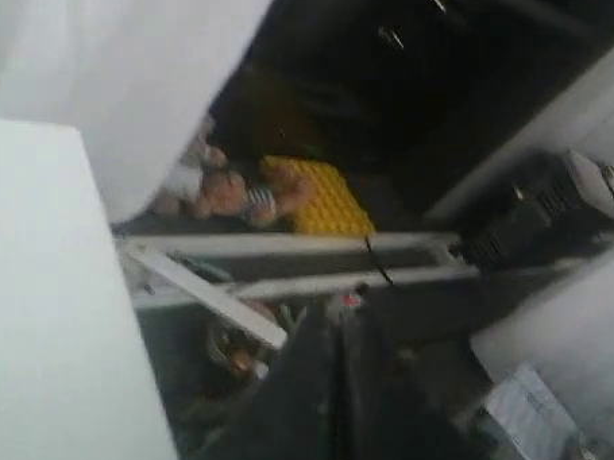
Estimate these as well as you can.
### camera to the spot at pixel (324,87) distance pls
Use meters.
2.26

### Is the spot at pixel (30,374) or the spot at pixel (298,209) the nearer one?
spot at pixel (30,374)

### For this photo, is the spot at pixel (234,26) or the spot at pixel (352,120) closer to the camera?
spot at pixel (234,26)

### how far away is the spot at pixel (157,235) from the camera in this shot
Use meters.
1.47

### What's the camera's distance to the spot at pixel (197,201)? Use meters.
1.60

### Distance from the spot at pixel (234,26) to the spot at pixel (298,209)? Use meters.
1.11

